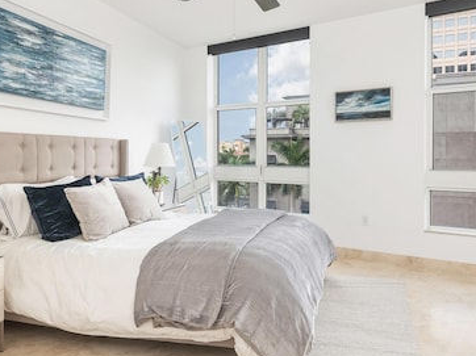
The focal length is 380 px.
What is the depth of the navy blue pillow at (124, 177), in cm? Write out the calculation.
Endpoints: (109, 178), (144, 176)
True size ≈ 35.5 cm
Size in pixels = √((144 - 109)² + (178 - 176)²) = 35 px
Distance from the camera = focal length · true size / size in pixels = 380 · 35.5 / 35 = 385.4 cm
